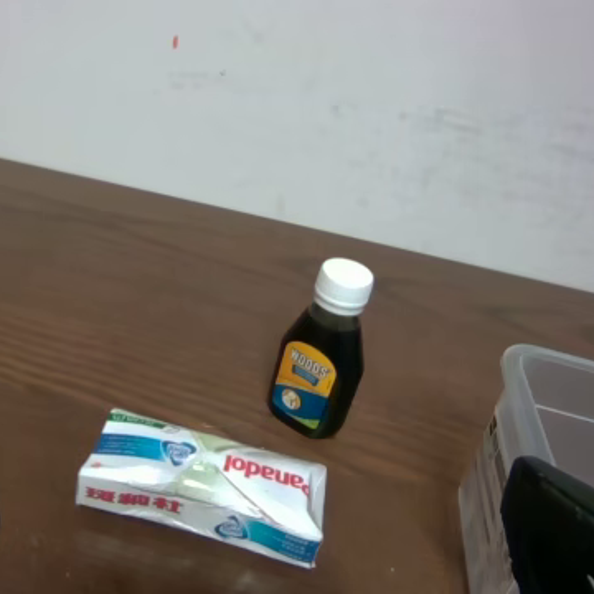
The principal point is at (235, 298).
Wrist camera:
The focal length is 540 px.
Question: Using a camera-centered coordinate system with x right, y up, z backward, where is the small dark bottle, in inches?
Answer: (1.9, -1.7, -12.4)

